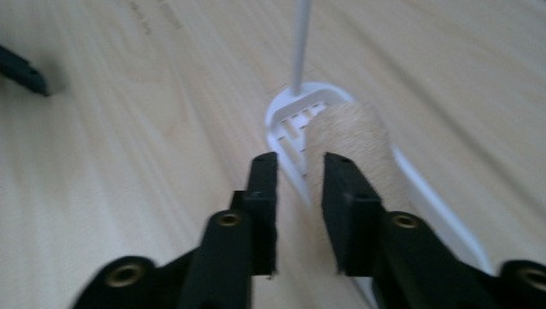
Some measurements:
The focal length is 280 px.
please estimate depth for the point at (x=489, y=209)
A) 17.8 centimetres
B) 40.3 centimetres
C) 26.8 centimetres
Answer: A
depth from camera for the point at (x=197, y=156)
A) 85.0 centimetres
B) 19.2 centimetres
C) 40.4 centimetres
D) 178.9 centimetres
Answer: B
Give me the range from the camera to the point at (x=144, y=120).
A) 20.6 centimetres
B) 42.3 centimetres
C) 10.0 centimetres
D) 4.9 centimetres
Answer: A
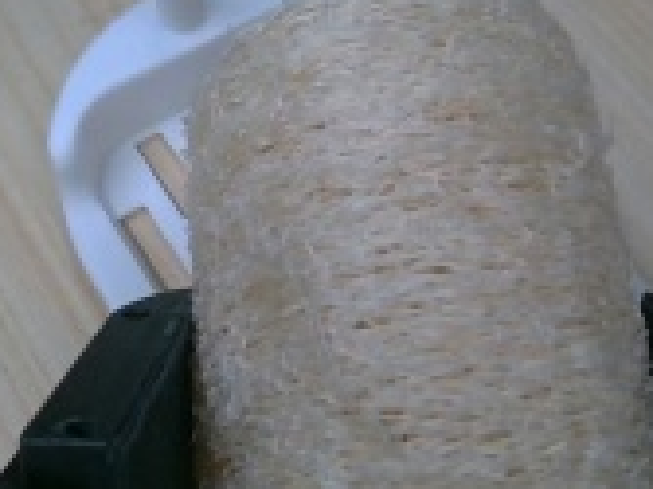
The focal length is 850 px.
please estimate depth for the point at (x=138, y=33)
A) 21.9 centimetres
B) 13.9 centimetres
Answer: B
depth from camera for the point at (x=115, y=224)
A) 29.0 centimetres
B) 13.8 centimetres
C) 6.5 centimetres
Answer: B
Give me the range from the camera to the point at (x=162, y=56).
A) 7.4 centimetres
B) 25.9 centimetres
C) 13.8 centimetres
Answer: C
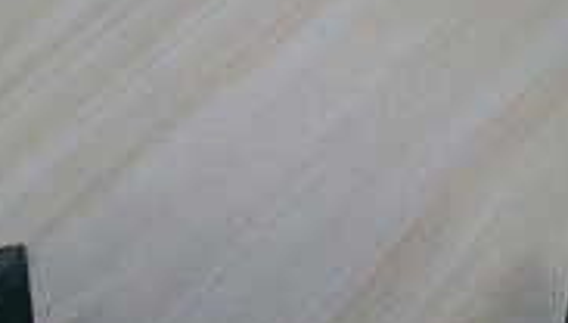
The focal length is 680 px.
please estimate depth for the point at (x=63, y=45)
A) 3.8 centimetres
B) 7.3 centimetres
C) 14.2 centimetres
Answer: C
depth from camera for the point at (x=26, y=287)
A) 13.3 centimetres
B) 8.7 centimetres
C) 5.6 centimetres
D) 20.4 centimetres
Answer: B
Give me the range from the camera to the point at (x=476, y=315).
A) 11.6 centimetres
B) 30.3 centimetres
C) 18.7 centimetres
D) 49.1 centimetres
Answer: A
